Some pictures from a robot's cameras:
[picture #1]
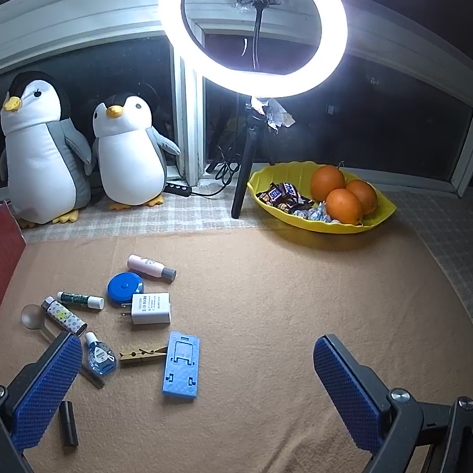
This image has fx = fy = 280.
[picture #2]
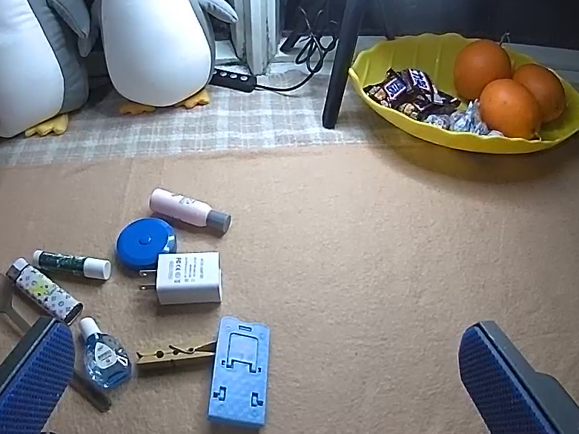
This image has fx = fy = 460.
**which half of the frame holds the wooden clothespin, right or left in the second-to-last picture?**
Left.

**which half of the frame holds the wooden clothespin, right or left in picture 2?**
Left.

